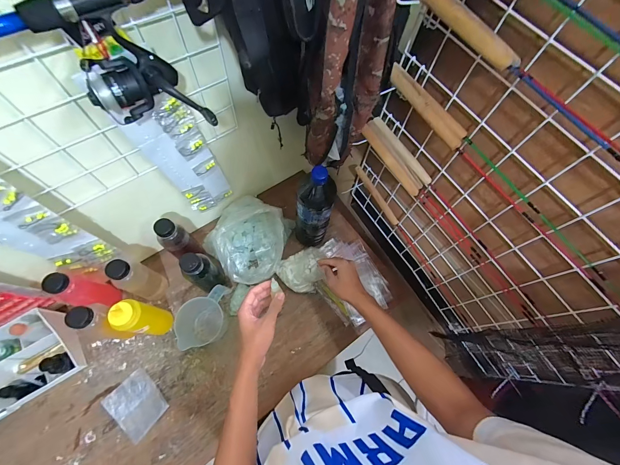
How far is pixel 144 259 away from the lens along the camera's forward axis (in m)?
0.746

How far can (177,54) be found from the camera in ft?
1.306

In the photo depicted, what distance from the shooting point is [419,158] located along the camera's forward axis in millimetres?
550

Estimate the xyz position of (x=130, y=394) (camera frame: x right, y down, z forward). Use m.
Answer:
(-0.401, 0.363, 0.622)

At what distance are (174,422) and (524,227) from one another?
0.787 m

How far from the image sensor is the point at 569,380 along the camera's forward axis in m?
0.477

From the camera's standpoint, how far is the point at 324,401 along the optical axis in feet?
1.564

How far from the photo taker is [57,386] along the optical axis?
0.615 metres

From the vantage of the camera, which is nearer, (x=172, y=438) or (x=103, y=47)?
(x=103, y=47)

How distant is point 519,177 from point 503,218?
85mm

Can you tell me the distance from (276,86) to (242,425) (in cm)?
51.9

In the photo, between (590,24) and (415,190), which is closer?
(590,24)

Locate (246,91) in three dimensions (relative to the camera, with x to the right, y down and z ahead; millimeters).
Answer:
(-119, -262, 517)

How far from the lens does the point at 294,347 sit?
68.5 cm

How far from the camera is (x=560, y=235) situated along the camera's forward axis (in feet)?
1.243

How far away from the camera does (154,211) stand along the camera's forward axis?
63.7 cm

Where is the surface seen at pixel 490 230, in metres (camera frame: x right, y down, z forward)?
(0.318, -0.003, 0.491)

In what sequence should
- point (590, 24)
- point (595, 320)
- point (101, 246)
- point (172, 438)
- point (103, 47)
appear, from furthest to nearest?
point (172, 438), point (101, 246), point (595, 320), point (103, 47), point (590, 24)

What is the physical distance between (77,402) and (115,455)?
144mm

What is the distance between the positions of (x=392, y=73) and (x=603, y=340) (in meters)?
0.503

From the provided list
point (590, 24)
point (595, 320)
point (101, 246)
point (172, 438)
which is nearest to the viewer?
point (590, 24)

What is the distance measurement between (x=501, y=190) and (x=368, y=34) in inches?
11.83

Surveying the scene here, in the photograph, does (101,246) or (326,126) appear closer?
(326,126)
